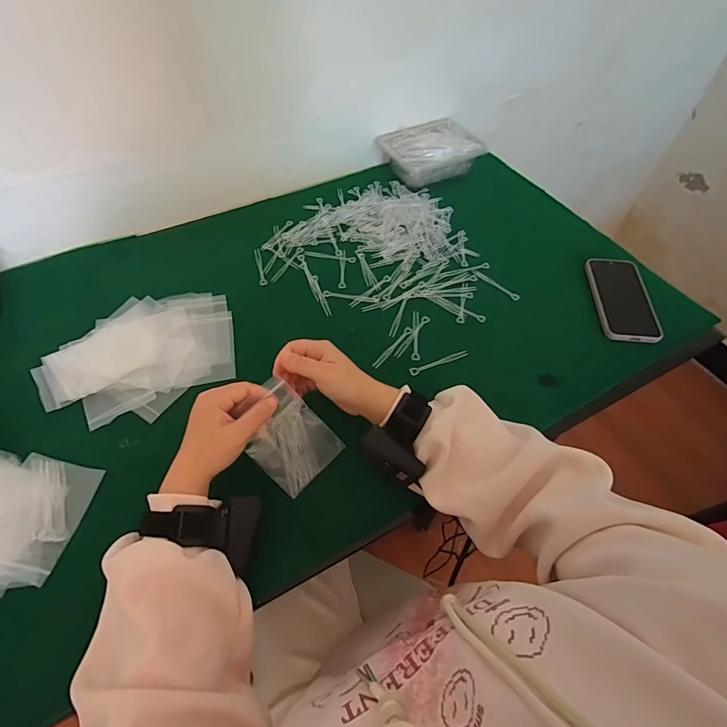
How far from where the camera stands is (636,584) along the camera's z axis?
0.260 m

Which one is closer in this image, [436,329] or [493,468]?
[493,468]

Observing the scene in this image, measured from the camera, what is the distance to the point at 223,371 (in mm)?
541

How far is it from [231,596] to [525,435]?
0.323 m

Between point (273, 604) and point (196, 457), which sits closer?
point (196, 457)

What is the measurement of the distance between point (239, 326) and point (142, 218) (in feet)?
0.928

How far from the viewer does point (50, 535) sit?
42.0 centimetres

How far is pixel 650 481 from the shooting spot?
1.234m

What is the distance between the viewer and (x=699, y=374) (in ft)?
4.550

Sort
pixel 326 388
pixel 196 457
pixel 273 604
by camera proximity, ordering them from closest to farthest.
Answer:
pixel 196 457 → pixel 326 388 → pixel 273 604

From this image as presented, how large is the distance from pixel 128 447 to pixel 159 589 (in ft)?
0.701

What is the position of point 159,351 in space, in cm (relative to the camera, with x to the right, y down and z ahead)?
(-27.2, -1.5, 55.1)

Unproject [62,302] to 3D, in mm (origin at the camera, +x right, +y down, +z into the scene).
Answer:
(-436, -89, 599)

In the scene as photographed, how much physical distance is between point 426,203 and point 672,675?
69.1 cm

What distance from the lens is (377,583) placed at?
0.640 metres

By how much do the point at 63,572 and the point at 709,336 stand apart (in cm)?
81.5

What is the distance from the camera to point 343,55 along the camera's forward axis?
28.15 inches

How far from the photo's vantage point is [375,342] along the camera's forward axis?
57.5 centimetres

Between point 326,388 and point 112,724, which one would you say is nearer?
point 112,724

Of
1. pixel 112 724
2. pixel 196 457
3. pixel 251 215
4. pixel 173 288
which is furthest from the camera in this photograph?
pixel 251 215

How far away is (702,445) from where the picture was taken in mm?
1243

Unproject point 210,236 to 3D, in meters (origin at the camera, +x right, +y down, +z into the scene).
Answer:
(-0.255, -0.211, 0.686)

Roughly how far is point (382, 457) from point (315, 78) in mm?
657
